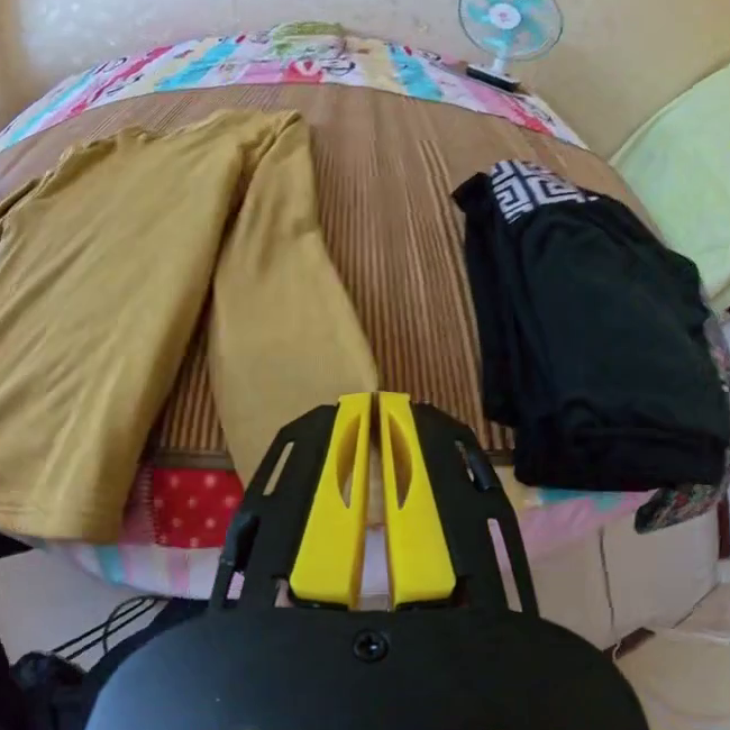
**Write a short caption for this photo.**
Gripper facing clothes laid on a bed

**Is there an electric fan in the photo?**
Yes, there is.

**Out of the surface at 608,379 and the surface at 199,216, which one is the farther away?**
The surface at 199,216

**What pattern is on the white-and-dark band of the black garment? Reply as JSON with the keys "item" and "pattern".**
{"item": "black garment", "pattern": "Greek key"}

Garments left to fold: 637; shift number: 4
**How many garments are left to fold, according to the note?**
637 garments

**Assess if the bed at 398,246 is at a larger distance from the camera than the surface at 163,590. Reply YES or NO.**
YES

